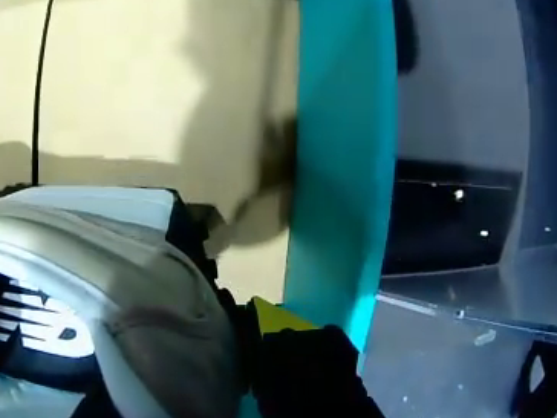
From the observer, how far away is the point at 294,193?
0.803ft

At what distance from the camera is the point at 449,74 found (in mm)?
256

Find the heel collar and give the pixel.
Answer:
(146,337)

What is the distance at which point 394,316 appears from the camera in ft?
0.961

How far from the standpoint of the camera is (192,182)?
235 mm

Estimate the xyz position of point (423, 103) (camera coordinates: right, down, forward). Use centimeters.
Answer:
(13.1, -9.0, 25.7)

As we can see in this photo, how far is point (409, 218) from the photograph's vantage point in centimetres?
27.4

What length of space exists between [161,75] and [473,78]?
0.290 metres

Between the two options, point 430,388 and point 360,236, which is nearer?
point 360,236

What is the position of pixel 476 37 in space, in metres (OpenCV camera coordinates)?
(0.213, -0.168, 0.254)

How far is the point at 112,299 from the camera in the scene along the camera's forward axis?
0.241 feet

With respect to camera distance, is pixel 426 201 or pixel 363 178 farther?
pixel 426 201

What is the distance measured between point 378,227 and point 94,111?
0.717ft

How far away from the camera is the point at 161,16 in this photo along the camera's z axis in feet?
0.677

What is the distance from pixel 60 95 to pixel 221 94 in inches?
5.25

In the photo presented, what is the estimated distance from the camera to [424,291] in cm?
29.0

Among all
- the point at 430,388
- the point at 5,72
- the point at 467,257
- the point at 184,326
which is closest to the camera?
the point at 184,326

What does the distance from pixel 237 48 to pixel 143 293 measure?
0.662 ft
